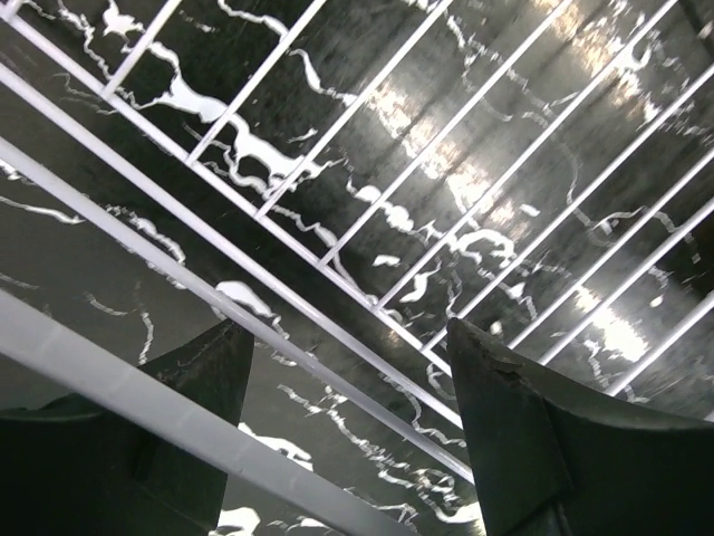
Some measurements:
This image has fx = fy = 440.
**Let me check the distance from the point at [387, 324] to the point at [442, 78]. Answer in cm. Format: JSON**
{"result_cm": 10.8}

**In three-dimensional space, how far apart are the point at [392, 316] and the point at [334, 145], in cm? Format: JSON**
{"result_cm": 8.1}

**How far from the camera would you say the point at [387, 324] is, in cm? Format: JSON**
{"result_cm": 20.4}

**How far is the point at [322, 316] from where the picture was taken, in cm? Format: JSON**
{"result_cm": 19.7}

